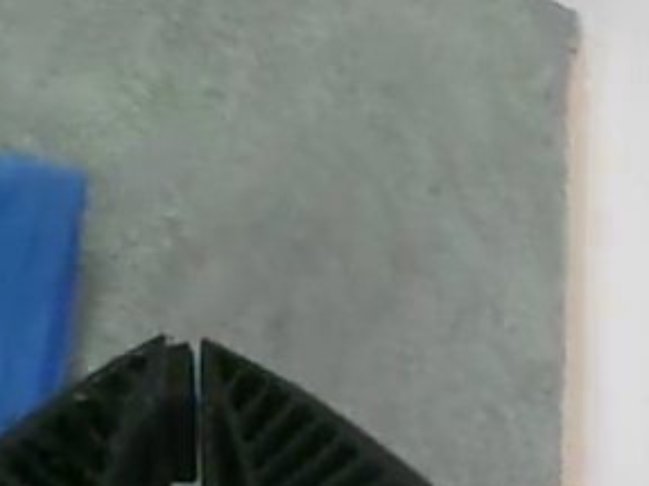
Next: the spot at pixel x=215, y=281 or the spot at pixel x=629, y=398, which is closer to the camera? Answer: the spot at pixel x=215, y=281
Judging from the image, how far is the spot at pixel x=365, y=181 from the spot at pixel x=215, y=281 (cm)? Answer: 9.1 centimetres
the depth at the spot at pixel x=500, y=389 (cm)? Answer: 46.7 centimetres
How far away does the spot at pixel x=622, y=267 sit from the point where this was shot (cm)? Answer: 48.8 centimetres
the depth at the spot at pixel x=365, y=181 (cm)? Answer: 44.1 centimetres
What distance separates the spot at pixel x=471, y=1 from the spot at pixel x=500, y=389 (cm)? Answer: 18.8 centimetres
In terms of depth, which comes first from the camera: the spot at pixel x=21, y=389 or the spot at pixel x=471, y=1? Answer: the spot at pixel x=21, y=389
